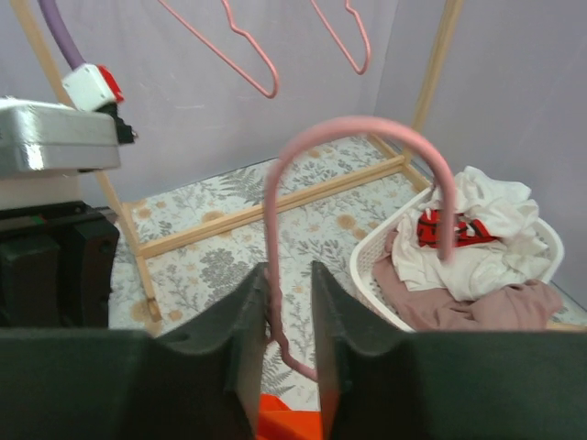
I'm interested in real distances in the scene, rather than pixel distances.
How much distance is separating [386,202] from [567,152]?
31.8cm

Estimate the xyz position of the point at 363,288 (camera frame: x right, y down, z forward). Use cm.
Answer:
(10.1, 9.3, 52.2)

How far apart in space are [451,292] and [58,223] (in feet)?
1.890

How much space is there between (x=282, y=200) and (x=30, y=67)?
1.508 feet

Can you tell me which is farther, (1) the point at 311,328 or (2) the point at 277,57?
(2) the point at 277,57

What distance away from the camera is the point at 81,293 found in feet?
0.601

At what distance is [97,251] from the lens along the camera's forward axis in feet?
0.607

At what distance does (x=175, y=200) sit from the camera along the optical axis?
752mm

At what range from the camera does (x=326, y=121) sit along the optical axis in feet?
3.005

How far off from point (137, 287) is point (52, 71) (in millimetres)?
353

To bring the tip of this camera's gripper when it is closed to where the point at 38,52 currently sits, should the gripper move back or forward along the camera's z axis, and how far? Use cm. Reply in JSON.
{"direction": "forward", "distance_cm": 22.0}

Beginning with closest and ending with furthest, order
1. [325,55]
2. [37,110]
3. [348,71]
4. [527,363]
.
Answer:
[527,363], [37,110], [325,55], [348,71]

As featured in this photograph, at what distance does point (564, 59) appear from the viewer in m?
0.539

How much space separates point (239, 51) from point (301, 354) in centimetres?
56.2

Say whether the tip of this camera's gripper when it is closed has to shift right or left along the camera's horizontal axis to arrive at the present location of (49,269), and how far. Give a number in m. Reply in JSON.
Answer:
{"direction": "left", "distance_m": 0.109}

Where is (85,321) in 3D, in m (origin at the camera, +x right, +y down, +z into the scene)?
(-0.110, 0.051, 0.188)

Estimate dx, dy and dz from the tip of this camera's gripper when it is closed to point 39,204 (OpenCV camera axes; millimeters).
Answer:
(-121, -28, 23)

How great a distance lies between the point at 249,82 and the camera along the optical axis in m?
0.746

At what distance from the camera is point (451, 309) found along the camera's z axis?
22.74 inches

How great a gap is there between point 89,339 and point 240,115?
0.801 meters

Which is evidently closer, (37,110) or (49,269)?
(37,110)

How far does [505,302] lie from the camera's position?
0.499 meters

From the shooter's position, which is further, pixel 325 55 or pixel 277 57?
pixel 325 55

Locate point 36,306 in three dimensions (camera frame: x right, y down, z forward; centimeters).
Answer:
(-11.7, 3.7, 16.1)

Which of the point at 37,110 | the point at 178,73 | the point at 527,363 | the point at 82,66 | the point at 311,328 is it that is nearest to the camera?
the point at 527,363

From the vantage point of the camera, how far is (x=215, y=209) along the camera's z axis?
737mm

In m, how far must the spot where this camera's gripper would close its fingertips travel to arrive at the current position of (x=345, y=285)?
0.040
